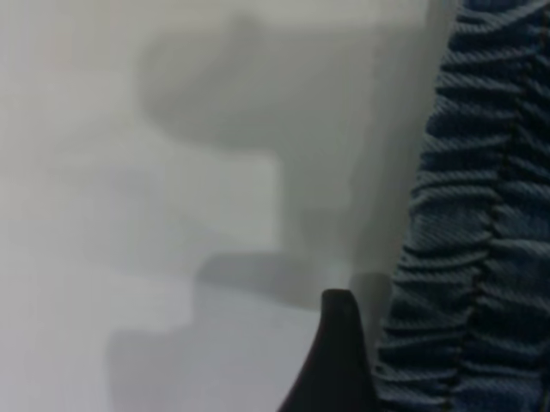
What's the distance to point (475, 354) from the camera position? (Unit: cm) 12.2 cm
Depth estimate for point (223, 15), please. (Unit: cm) 12.6 cm
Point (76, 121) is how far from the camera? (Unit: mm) 128 mm
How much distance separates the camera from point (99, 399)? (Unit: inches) 5.5 in
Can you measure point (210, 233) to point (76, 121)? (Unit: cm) 4.2 cm
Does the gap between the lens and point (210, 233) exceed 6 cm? Yes
